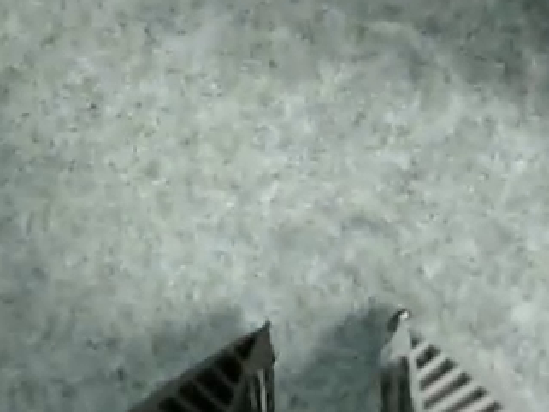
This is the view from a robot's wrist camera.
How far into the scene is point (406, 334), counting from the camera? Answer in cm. 11.5 centimetres
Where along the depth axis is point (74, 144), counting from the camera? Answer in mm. 147 millimetres
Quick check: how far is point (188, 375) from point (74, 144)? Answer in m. 0.056 metres
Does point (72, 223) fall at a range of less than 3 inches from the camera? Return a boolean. False
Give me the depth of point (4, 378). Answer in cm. 14.1 centimetres
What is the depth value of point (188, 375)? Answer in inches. 4.4 inches
